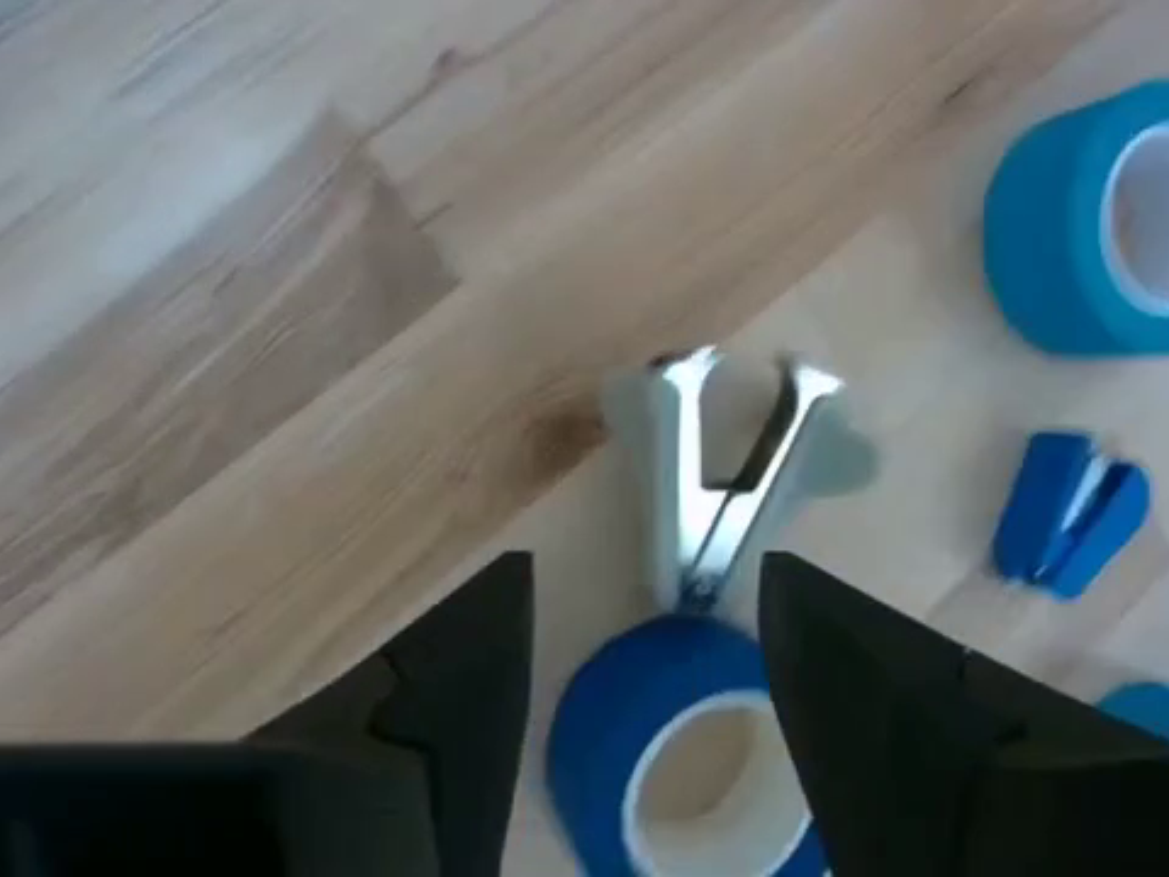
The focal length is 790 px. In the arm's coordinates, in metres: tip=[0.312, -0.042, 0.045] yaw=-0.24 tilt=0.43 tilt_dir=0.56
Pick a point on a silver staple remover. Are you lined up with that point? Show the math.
Silver staple remover: pixel (690, 515)
Going straight down, the gripper lands at: (543, 526)
Gap right in the picture: about 0.026 m
Gap up in the picture: about 0.003 m
Picture right, in the arm's axes = (cos(yaw), sin(yaw)) = (cos(-0.24), sin(-0.24)) = (0.971, -0.238)
Picture up, in the arm's axes = (-sin(yaw), cos(yaw)) = (0.238, 0.971)
Move = gap right * picture right + gap up * picture up = 0.026 * (0.971, -0.238) + 0.003 * (0.238, 0.971) = (0.026, -0.003) m
Goal = tip + move = (0.312, -0.042) + (0.026, -0.003) = (0.338, -0.045) m
Distance to move = sqrt(0.026^2 + (-0.003)^2) = 0.026 m
Lined up (within 0.02 m)? 0.026 >= 0.02, so no
